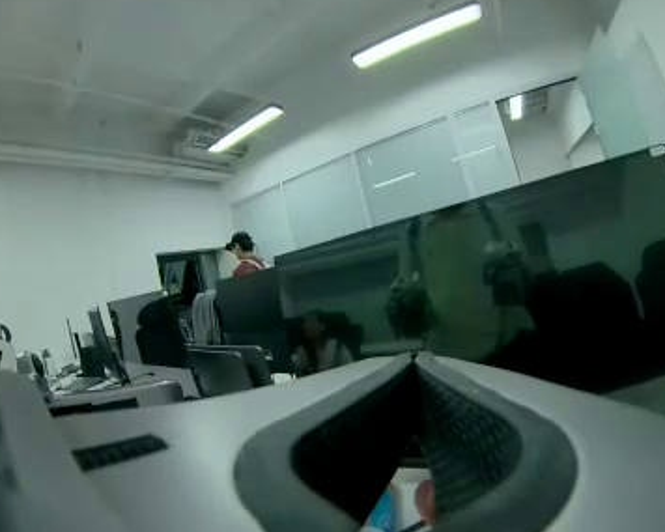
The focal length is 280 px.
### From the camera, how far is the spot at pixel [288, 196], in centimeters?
371 cm.

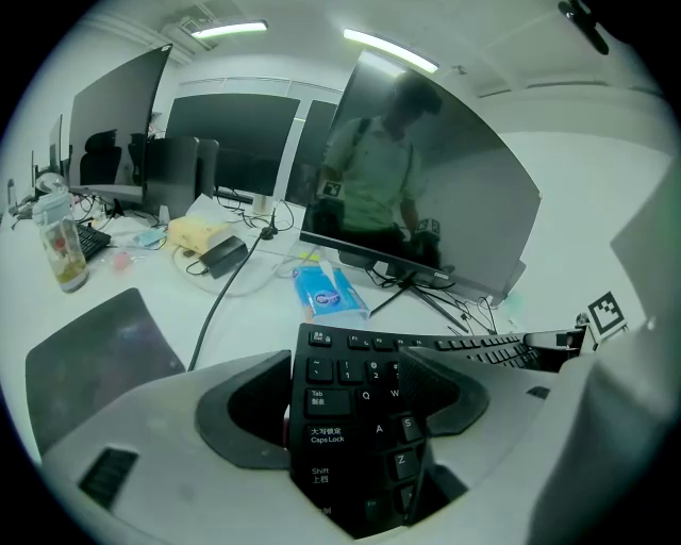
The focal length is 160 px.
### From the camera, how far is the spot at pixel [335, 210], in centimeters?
24 cm.

